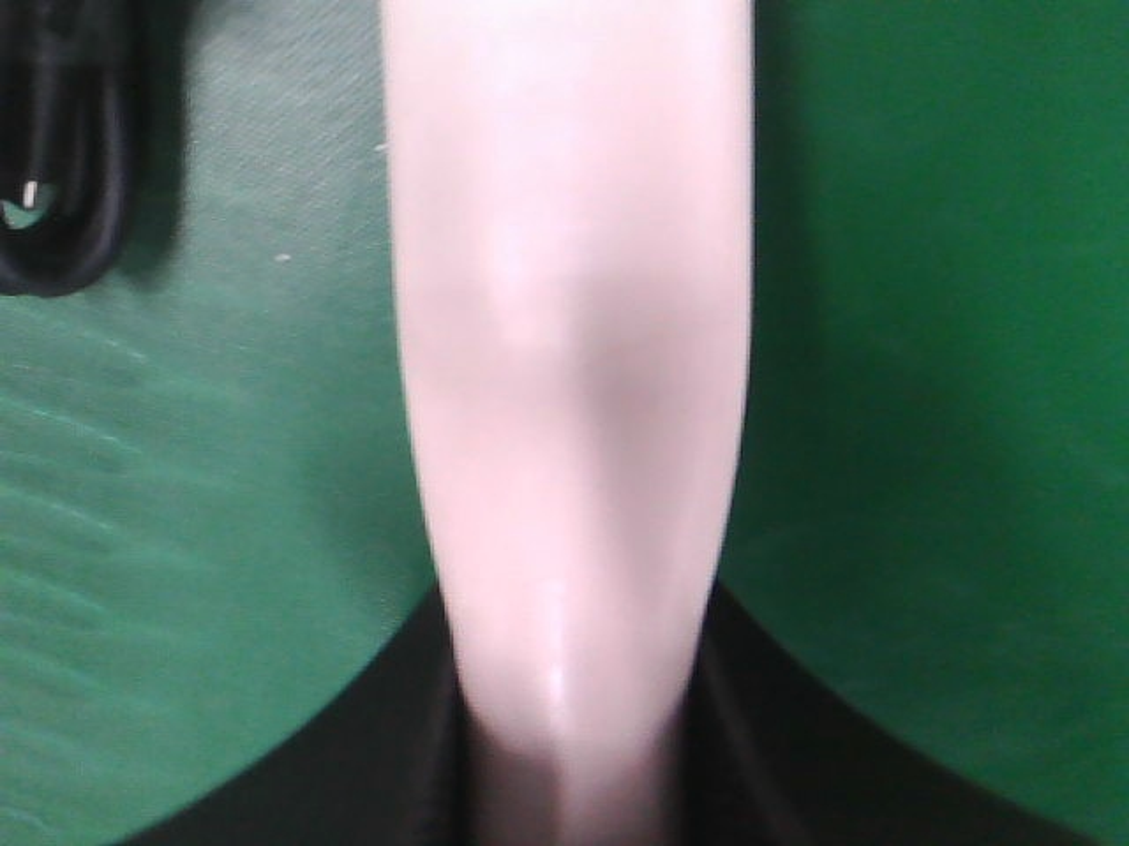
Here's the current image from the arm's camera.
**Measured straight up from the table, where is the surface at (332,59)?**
Its height is 21 mm.

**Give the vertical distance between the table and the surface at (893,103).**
Its height is 26 mm.

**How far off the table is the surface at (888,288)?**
Its height is 21 mm.

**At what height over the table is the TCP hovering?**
I'd estimate 71 mm.

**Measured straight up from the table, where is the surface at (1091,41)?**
Its height is 23 mm.

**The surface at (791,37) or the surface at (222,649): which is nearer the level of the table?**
The surface at (222,649) is lower.

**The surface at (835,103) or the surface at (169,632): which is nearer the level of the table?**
The surface at (169,632) is lower.

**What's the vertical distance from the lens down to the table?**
It's 175 mm up.

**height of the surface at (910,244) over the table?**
Its height is 16 mm.

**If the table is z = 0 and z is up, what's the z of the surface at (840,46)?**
Its height is 31 mm.

